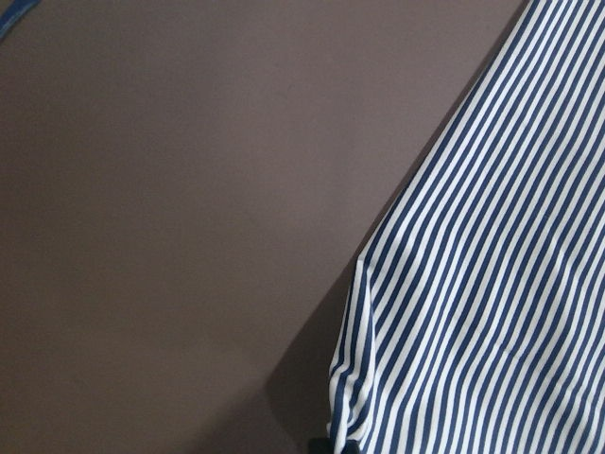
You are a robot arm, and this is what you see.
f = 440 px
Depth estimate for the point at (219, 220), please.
8.5 inches
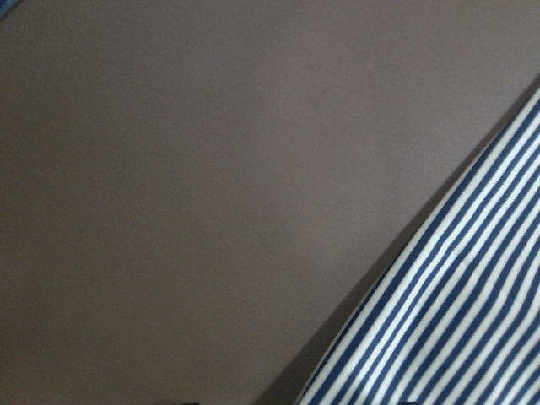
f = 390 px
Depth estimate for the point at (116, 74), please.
6.7 inches
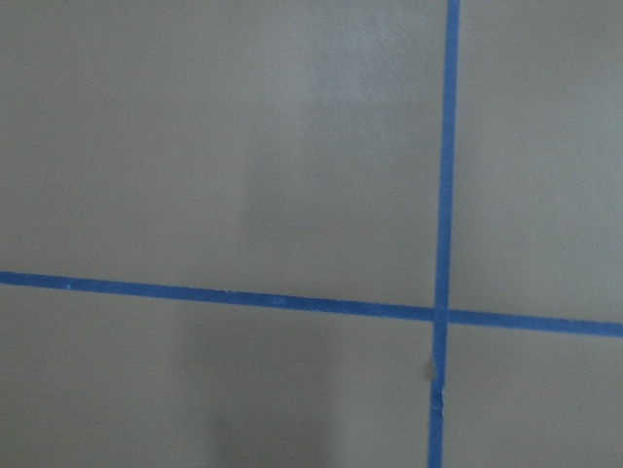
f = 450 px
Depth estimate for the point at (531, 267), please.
13.2 inches
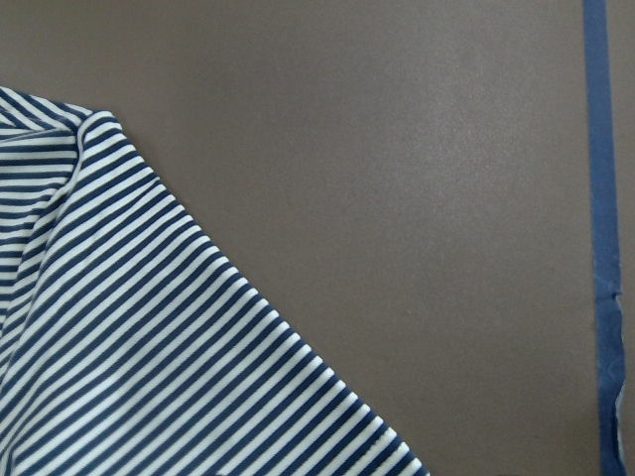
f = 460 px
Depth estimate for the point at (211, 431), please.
6.9 inches
